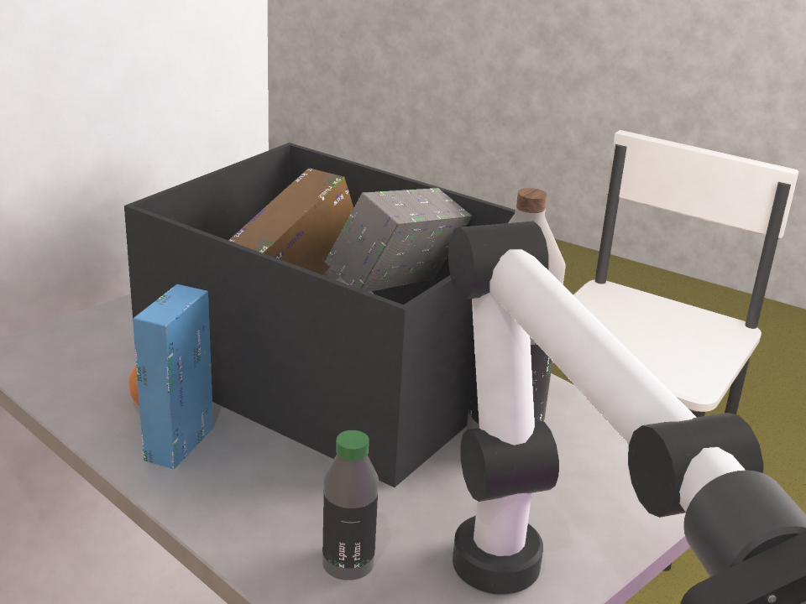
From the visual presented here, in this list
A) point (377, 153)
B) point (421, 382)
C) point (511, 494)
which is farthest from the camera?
point (377, 153)

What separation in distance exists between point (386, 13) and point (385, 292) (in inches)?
110.10

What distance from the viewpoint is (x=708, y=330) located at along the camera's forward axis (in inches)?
96.58

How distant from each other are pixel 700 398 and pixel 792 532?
1.608 m

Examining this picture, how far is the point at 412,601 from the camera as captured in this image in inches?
39.28

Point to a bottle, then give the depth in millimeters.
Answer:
[350,509], 978 millimeters

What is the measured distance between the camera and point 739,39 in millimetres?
3376

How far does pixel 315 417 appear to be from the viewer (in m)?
1.181

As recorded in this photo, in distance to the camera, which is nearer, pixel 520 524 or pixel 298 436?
pixel 520 524

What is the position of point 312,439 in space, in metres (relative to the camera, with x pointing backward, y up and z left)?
(-1.197, -0.155, 0.102)

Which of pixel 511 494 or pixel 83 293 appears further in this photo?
pixel 83 293

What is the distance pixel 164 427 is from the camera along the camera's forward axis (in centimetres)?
113.4

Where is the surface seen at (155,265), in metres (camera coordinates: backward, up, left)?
(-1.245, 0.043, 0.291)

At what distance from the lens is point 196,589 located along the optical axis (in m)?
1.948

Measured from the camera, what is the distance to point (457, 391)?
1.207 meters

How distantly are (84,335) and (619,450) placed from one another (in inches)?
27.87

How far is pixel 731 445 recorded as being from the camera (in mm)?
749

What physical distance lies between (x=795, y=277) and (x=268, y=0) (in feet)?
7.587
